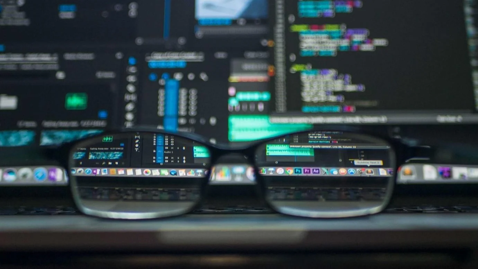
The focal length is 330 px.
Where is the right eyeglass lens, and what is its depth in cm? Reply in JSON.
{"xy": [327, 173], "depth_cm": 13.2}
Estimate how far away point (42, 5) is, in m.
0.18
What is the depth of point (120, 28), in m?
0.17
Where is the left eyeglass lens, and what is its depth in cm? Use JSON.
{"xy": [138, 175], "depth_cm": 13.0}
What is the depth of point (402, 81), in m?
0.16
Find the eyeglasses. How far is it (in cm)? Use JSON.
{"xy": [193, 158], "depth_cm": 12.9}
